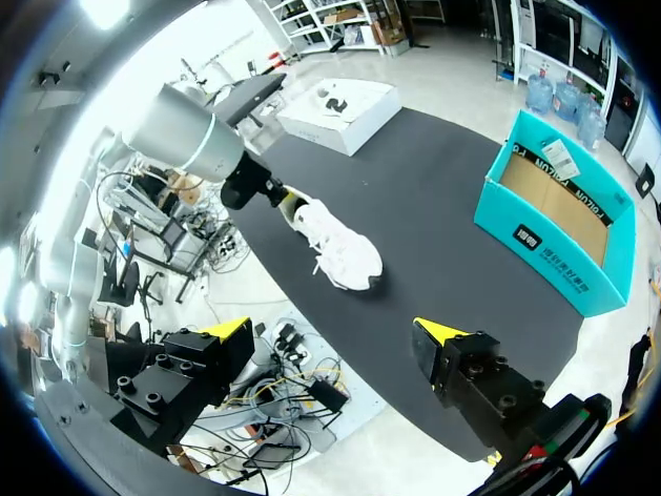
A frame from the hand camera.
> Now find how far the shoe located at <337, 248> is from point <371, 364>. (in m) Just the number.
0.25
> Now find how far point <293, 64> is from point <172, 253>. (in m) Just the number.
4.58
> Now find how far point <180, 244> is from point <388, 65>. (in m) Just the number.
3.33
